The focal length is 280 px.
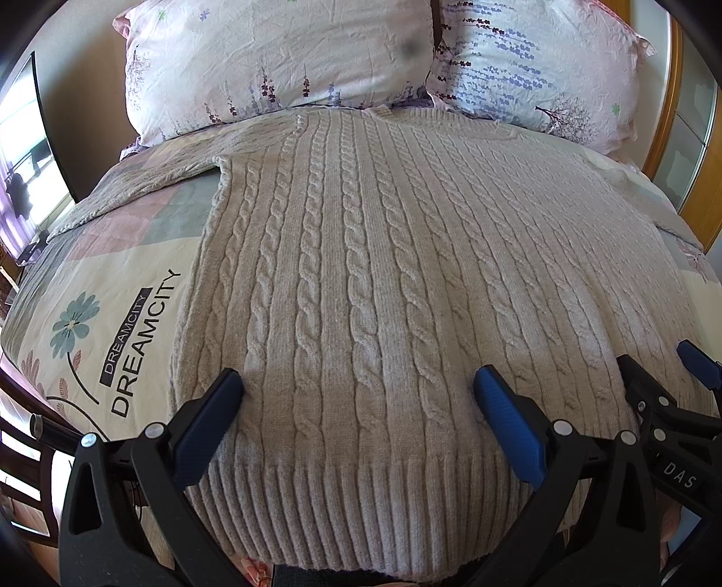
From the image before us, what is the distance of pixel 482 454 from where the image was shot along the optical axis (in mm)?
87

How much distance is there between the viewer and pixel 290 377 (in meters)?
0.111

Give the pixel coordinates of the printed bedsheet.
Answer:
[113,325]

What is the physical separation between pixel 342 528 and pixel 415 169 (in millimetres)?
244

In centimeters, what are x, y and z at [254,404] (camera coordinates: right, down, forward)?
(-4.1, 4.3, 10.3)

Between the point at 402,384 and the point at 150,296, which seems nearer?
the point at 402,384

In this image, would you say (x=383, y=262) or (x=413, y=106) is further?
(x=413, y=106)

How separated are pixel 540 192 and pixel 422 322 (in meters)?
0.205

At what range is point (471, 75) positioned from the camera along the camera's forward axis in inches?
12.10

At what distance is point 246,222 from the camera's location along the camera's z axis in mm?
170

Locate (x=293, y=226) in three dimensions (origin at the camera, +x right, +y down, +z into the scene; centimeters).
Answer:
(-3.8, -4.5, 16.6)

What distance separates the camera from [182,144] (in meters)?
0.326

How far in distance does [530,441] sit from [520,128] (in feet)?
1.498

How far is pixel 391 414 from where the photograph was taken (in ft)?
0.327

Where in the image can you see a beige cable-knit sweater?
[361, 270]

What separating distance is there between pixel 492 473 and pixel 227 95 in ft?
1.699

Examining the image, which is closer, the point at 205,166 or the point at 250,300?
the point at 250,300

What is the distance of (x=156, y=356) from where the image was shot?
0.120m

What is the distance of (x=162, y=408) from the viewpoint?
0.338 feet
